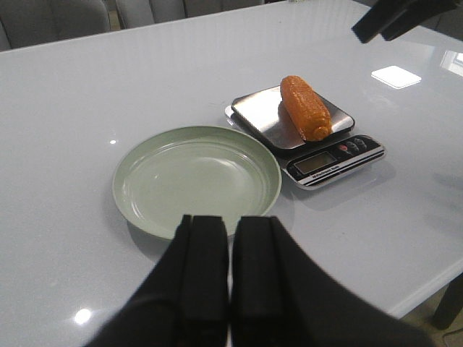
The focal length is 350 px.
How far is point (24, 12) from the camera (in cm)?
95.8
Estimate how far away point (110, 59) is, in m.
0.737
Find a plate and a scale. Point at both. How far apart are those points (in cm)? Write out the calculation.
Plate: pixel (192, 170), depth: about 46.0 cm
Scale: pixel (314, 164), depth: about 44.5 cm
Offset in the image plane: about 15.5 cm
Depth offset = 46.0 - 44.5 = 1.5 cm
Distance = sqrt(offset in the image plane^2 + depth offset^2) = sqrt(15.5^2 + 1.5^2) = 15.6 cm
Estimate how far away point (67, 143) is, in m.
0.517
